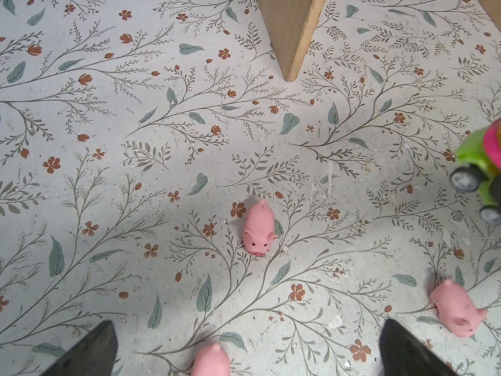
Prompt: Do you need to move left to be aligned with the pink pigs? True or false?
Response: false

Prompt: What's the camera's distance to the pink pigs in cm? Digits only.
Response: 25.1

